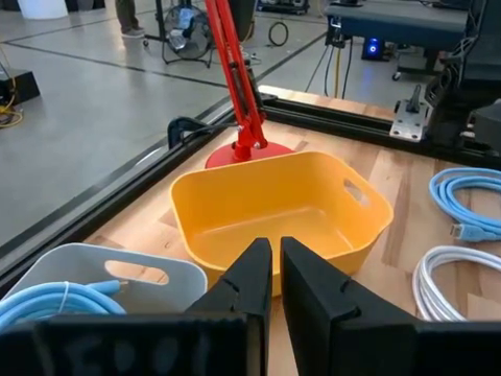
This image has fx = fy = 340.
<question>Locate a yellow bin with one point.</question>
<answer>326,188</answer>
